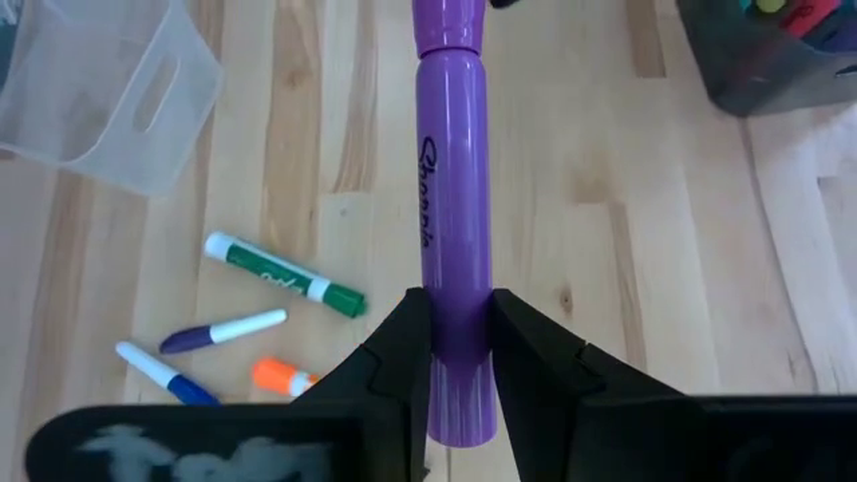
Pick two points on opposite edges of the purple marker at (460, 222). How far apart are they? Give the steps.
Real size ≈ 1.6 cm
Endpoints: (421, 224), (489, 222)
Apparent size = sqrt((489 - 421)^2 + (224 - 222)^2) = 68 px
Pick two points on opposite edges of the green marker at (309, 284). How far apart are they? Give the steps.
Real size ≈ 12.6 cm
Endpoints: (206, 240), (366, 308)
Apparent size = sqrt((366 - 206)^2 + (308 - 240)^2) = 174 px
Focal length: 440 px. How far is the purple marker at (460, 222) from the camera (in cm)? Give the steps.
Depth = focal length * real size / apparent size = 440 * 1.6 / 68 = 10.4 cm
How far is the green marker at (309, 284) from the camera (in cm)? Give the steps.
Depth = focal length * real size / apparent size = 440 * 12.6 / 174 = 31.9 cm
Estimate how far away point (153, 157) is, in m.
0.300
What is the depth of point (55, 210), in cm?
33.4
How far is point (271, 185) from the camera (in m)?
0.327
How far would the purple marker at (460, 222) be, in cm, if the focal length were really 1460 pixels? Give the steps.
Depth = focal length * real size / apparent size = 1460 * 1.6 / 68 = 34.4 cm
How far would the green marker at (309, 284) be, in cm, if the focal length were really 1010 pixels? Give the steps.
Depth = focal length * real size / apparent size = 1010 * 12.6 / 174 = 73.1 cm
